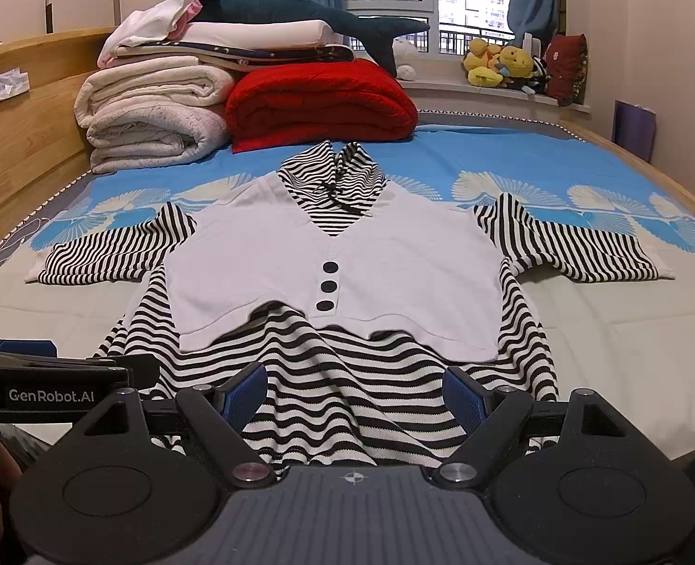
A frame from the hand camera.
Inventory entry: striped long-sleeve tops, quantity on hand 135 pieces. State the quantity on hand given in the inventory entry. 135 pieces
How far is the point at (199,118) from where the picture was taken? 90.3 cm.
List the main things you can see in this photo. There is a striped top with a pale front panel, a bed, stacked folded bedding, plush toys by a window, and a black gripper in the foreground.
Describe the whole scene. A black-and-white striped top with a pale buttoned front is spread out on a bed with a blue and cream cover. Folded bedding is piled at the far left, and plush toys sit on a ledge near the window. A black gripper with blue-tipped jaws reaches in from the bottom of the view.
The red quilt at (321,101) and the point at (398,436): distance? 91.1 cm.
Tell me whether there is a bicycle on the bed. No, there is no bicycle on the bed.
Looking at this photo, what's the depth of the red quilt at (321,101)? 89.8 cm.
